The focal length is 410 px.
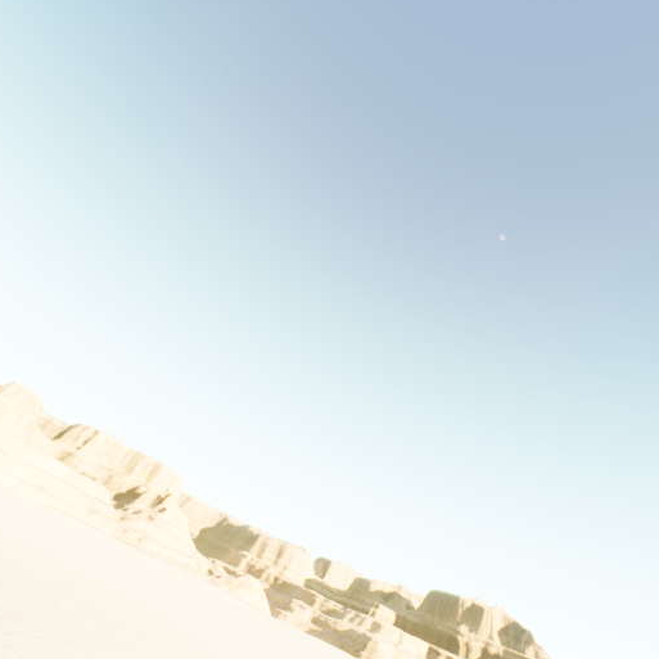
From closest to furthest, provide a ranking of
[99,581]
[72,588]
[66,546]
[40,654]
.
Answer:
[40,654]
[72,588]
[99,581]
[66,546]

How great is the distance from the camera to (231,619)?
45.6 meters

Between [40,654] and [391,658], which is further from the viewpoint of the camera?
[391,658]

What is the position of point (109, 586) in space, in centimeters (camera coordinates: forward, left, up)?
(2826, 1516, -1782)

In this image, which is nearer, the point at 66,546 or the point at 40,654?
the point at 40,654

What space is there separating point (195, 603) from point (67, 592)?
1150 inches

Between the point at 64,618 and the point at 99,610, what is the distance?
4.73 meters

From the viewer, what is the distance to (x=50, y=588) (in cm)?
1957

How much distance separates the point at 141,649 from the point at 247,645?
19477 mm

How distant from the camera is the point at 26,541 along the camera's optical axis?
29633 mm

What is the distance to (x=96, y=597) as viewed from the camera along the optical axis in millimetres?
22624

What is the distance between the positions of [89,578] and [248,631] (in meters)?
22.6

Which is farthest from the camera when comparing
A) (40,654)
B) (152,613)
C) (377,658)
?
(377,658)

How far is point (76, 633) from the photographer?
1494 cm

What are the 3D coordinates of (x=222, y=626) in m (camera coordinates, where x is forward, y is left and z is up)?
(36.67, 9.56, -26.75)

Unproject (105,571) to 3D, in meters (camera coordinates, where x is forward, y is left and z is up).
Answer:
(34.75, 18.95, -20.59)

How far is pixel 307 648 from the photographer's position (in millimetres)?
58156

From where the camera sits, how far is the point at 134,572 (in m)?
44.5

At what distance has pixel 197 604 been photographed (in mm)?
43788

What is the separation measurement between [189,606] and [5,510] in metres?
21.8

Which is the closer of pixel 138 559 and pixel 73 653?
pixel 73 653

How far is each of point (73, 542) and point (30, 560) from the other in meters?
24.6

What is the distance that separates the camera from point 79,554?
36.8 meters
